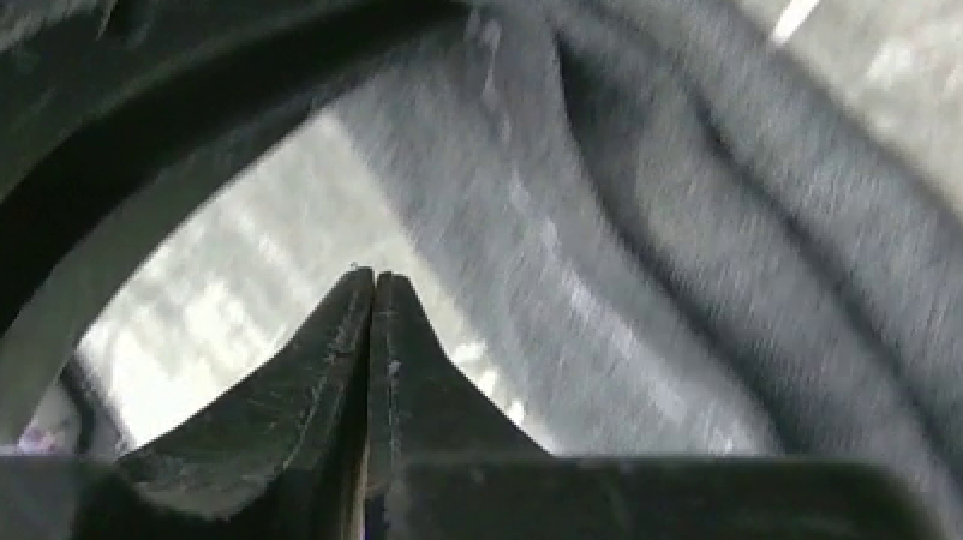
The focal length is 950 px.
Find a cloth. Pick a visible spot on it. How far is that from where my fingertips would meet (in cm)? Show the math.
Where the fingertips would meet: at (373, 296), depth ≈ 14.9 cm
Cloth: at (695, 267), depth ≈ 16.0 cm
Forward = object depth - fingertip depth = 16.0 - 14.9 = 1.1 cm
Right of the fingertips ≈ 5.4 cm
Down from the fingertips ≈ -0.3 cm
Distance = sqrt(forward^2 + right^2 + down^2) = sqrt(1.1^2 + 5.4^2 + (-0.3)^2) = 5.5 cm
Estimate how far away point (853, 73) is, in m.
0.150
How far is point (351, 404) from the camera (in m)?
0.093
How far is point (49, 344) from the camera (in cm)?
14.0
